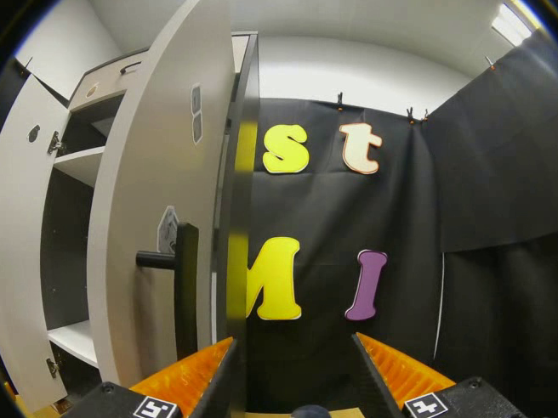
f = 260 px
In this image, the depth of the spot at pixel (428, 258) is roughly 988 mm.
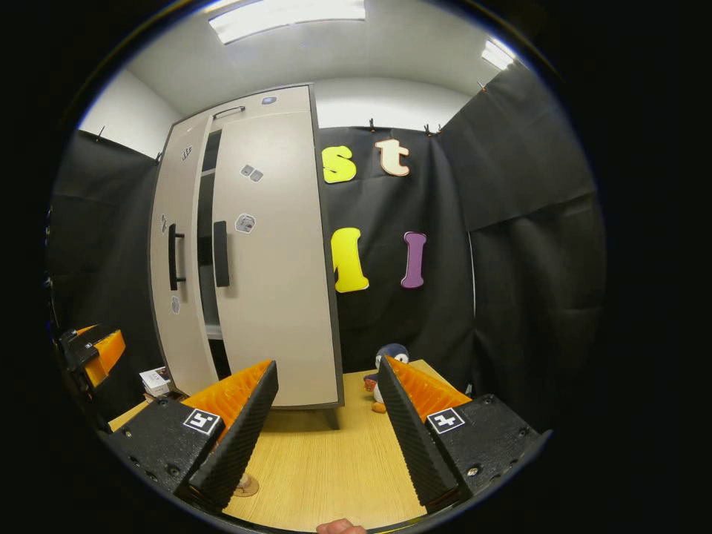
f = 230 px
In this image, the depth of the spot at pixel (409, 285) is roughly 1140 mm.
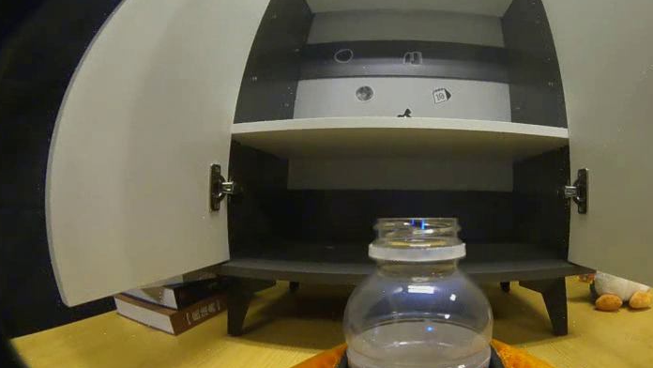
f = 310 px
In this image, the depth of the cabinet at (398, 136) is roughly 387 mm.
